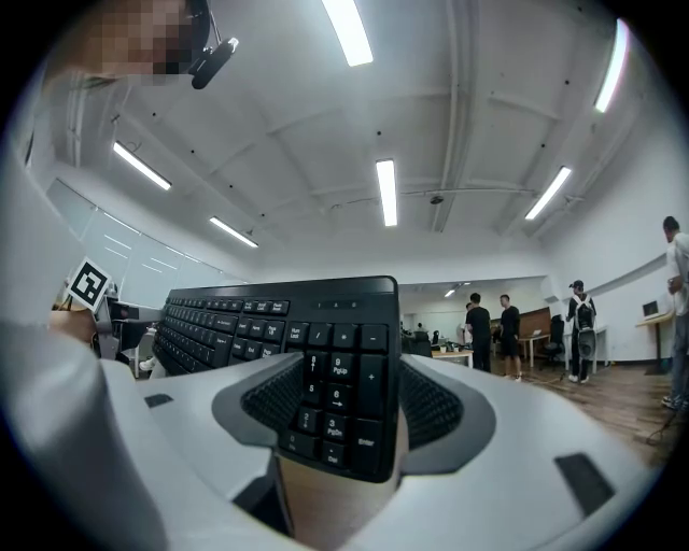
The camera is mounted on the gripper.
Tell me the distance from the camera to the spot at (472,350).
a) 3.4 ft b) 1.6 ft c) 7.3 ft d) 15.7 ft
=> c) 7.3 ft
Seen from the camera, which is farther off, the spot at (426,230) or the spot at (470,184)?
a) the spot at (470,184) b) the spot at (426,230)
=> b) the spot at (426,230)
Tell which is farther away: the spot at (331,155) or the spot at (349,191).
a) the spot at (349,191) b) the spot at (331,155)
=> a) the spot at (349,191)
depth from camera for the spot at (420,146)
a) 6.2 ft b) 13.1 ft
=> a) 6.2 ft
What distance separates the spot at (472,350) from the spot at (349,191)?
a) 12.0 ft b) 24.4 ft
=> a) 12.0 ft
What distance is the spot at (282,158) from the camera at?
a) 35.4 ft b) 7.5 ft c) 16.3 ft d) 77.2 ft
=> b) 7.5 ft
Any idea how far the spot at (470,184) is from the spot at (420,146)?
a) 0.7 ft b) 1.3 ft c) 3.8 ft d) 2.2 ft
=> c) 3.8 ft
